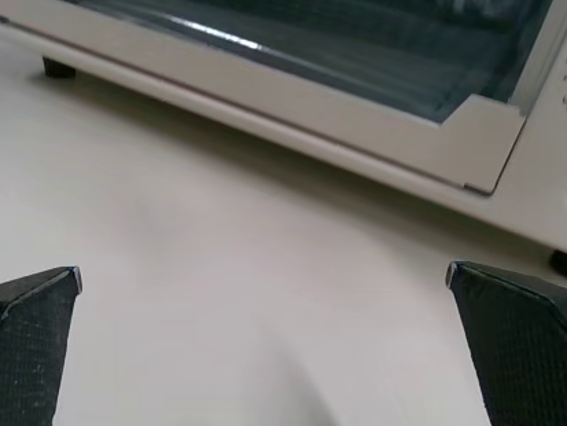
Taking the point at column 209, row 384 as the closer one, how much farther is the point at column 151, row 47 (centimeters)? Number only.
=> 10.3
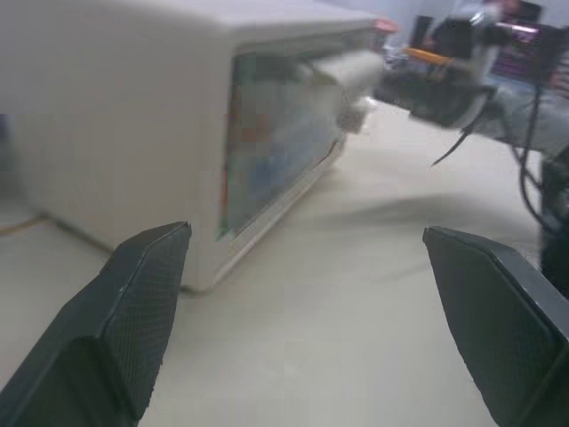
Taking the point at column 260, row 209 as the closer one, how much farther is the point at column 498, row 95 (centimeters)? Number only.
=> 7.7
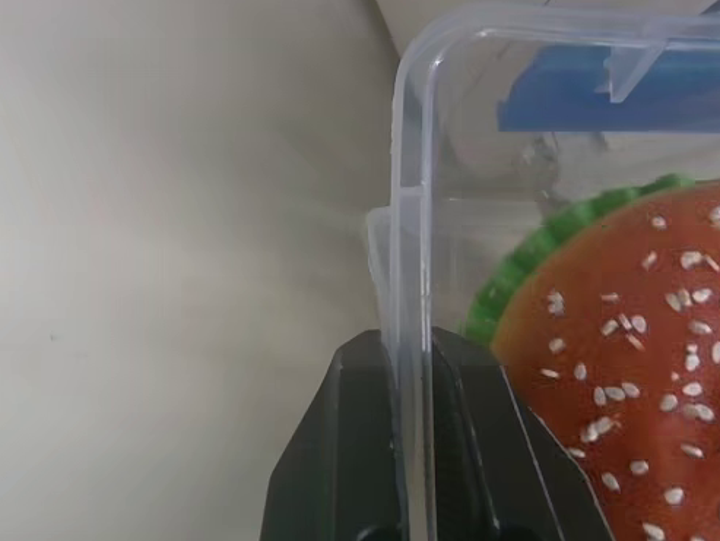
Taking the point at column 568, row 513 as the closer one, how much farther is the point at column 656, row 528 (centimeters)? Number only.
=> 2.1
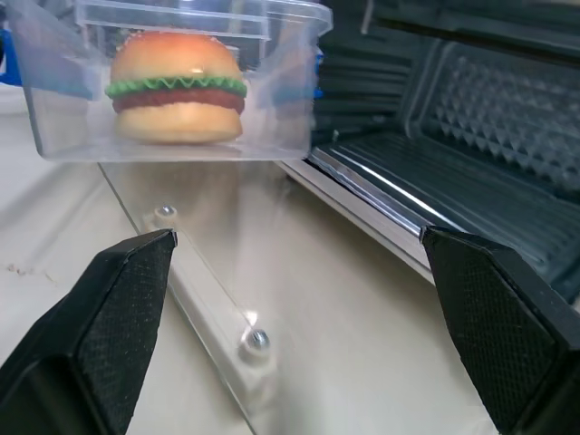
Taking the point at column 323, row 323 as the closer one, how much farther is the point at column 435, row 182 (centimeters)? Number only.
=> 10.8
